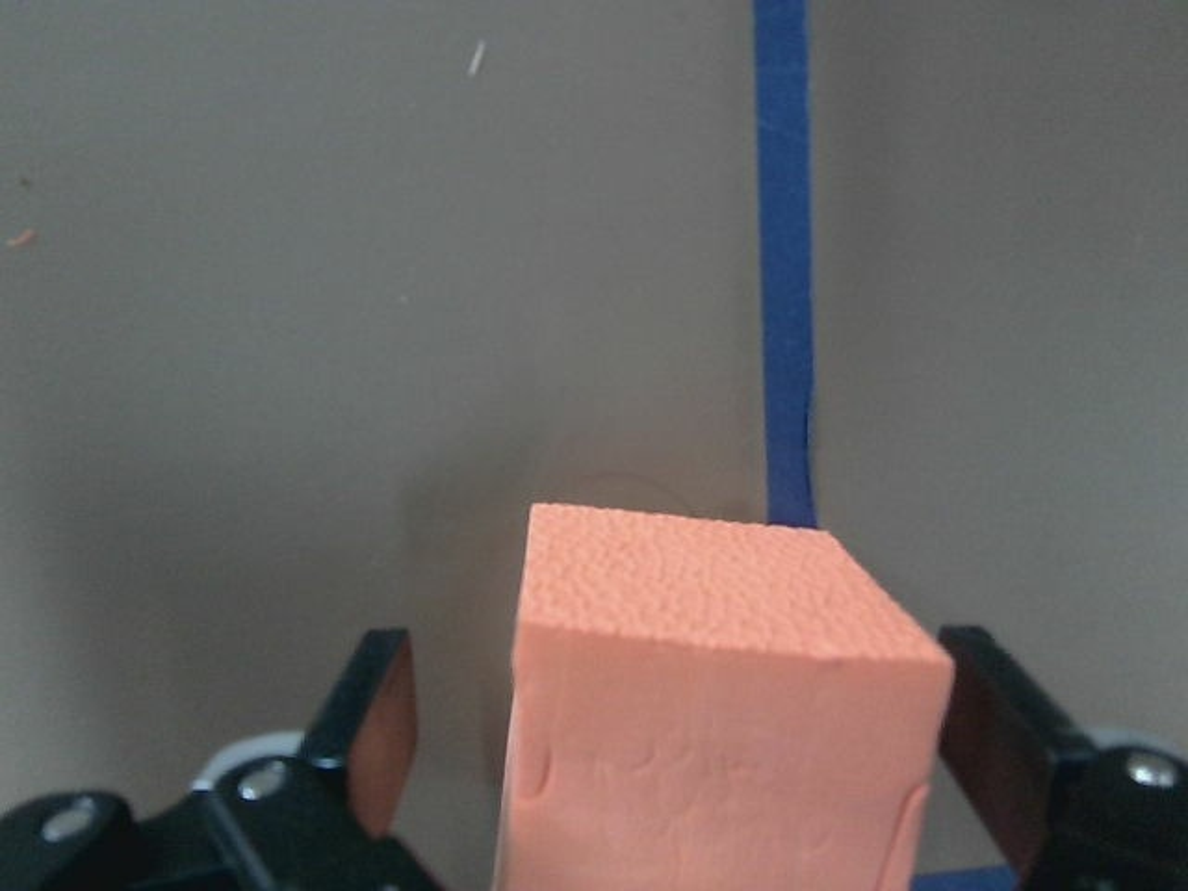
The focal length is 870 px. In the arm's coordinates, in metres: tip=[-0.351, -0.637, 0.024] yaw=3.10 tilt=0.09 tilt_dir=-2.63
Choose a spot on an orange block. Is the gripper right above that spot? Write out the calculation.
Orange block: at (728, 710)
Spot straight below the gripper: (671, 653)
Offset right in the image: about 0.001 m
Offset up in the image: about 0.012 m (as if seen from straight overhead; perspective puts the point's pixel below the landing spot)
Image right, in the arm's axes = (cos(yaw), sin(yaw)) = (cos(3.10), sin(3.10)) = (-0.999, 0.042)
Image up, in the arm's axes = (-sin(yaw), cos(yaw)) = (-0.042, -0.999)
Move = offset right * image right + offset up * image up = 0.001 * (-0.999, 0.042) + 0.012 * (-0.042, -0.999) = (-0.002, -0.012) m
Goal = tip + move = (-0.351, -0.637) + (-0.002, -0.012) = (-0.353, -0.649) m
Distance to move = sqrt((-0.002)^2 + (-0.012)^2) = 0.012 m
Lined up (within 0.02 m)? 0.012 < 0.02, so yes
